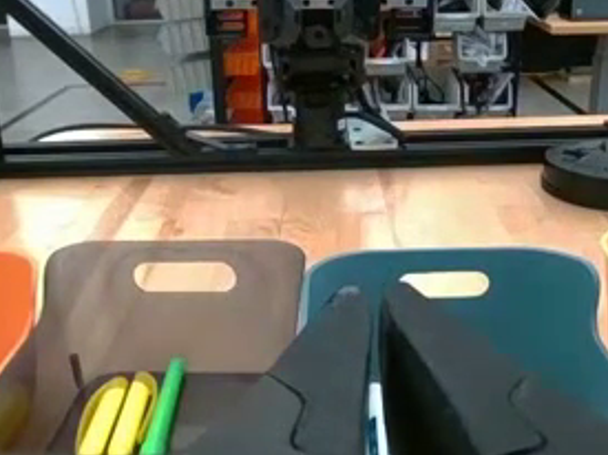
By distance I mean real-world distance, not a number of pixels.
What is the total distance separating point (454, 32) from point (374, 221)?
2175 millimetres

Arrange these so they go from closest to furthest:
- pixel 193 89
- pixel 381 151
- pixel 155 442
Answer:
pixel 155 442 → pixel 381 151 → pixel 193 89

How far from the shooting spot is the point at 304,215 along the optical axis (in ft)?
2.142

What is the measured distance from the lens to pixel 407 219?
63.0cm

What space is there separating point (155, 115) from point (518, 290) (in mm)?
507

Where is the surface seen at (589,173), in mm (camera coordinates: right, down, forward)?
(246, -47, 616)

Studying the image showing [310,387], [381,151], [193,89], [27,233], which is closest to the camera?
[310,387]

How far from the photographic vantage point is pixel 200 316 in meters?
0.408

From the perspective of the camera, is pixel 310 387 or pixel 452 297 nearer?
pixel 310 387

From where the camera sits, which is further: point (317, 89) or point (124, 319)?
point (317, 89)

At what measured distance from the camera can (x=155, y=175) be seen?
78.4 cm

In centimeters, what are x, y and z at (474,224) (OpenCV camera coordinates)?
(14.5, -0.3, 61.2)

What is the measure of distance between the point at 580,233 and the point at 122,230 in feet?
1.284

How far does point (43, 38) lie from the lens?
73.5cm

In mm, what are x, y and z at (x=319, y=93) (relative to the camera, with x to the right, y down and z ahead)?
(16, -139, 735)

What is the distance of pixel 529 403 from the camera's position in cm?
6.8

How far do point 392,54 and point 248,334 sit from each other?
249.4 centimetres

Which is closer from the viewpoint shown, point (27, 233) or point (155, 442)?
point (155, 442)

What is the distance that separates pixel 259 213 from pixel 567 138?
1.194 feet

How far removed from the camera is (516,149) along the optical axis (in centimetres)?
75.6

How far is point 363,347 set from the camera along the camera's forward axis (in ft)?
0.268

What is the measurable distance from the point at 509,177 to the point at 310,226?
228 mm

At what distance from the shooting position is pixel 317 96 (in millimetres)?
737
